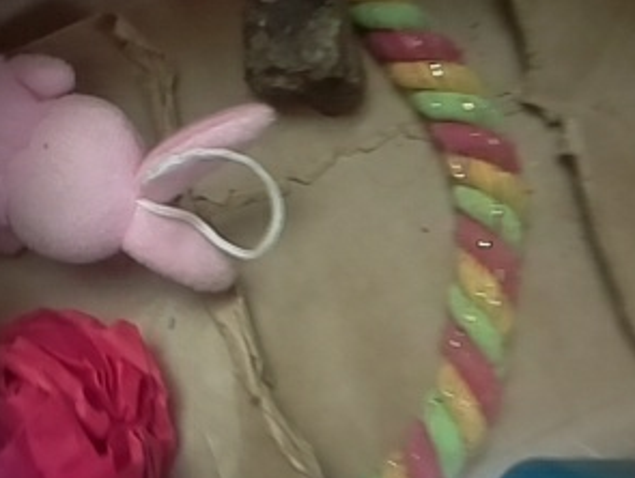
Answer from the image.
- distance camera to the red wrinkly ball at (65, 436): 14.3 cm
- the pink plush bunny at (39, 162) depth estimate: 15.4 cm
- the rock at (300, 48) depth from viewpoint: 18.4 cm
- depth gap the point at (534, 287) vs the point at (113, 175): 6.0 cm
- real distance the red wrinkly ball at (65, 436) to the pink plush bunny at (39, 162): 6.1 cm
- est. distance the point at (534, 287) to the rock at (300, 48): 9.7 cm
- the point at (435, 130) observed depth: 20.7 cm
